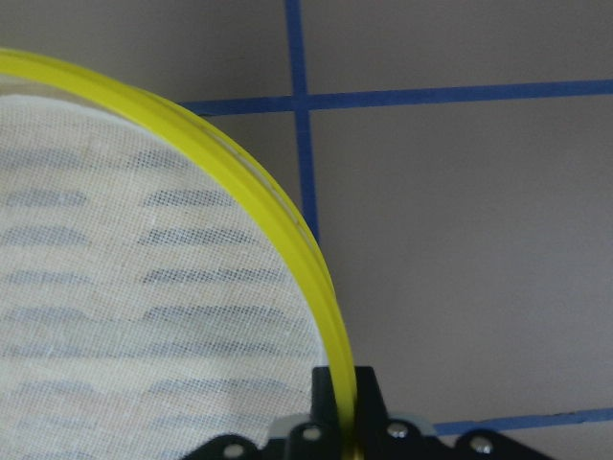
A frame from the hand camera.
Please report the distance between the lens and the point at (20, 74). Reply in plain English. Close to 123 millimetres.
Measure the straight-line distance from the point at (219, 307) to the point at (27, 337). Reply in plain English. 82 millimetres
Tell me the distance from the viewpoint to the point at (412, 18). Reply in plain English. Around 290 millimetres.
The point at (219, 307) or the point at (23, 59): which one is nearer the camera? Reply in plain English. The nearer one is the point at (23, 59).
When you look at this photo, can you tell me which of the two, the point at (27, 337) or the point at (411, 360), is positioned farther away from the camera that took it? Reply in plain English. The farther one is the point at (411, 360).
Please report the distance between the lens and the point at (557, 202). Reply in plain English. Around 307 millimetres.
